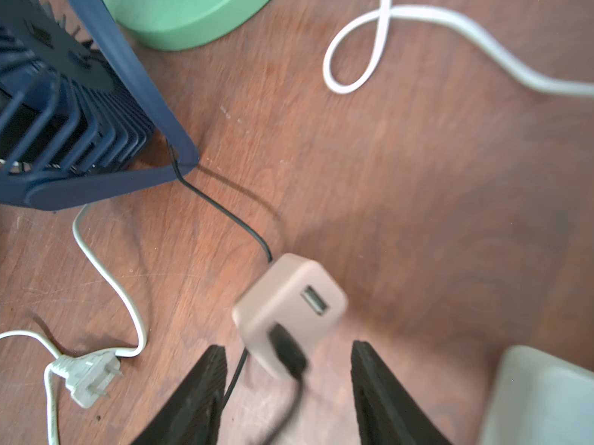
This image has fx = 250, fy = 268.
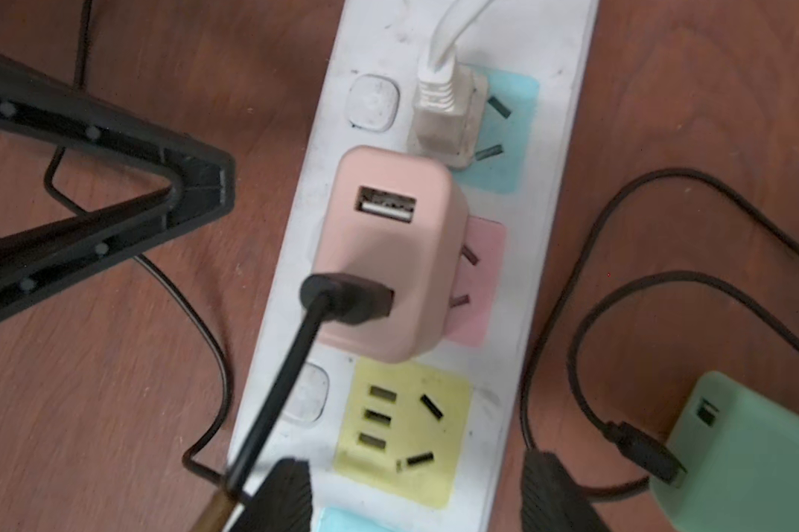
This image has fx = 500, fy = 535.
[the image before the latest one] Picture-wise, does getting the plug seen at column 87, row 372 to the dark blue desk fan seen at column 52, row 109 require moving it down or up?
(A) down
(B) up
(B) up

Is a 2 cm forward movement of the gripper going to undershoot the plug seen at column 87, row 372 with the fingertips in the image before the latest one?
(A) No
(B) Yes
(B) Yes

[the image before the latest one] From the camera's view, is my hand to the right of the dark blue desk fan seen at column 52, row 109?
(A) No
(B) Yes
(B) Yes

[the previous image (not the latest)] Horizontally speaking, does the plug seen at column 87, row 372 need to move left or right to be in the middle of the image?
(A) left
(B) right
(B) right

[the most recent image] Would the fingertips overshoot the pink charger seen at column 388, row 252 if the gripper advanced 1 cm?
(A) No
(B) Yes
(A) No

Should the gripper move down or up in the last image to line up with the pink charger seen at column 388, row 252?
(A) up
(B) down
(A) up

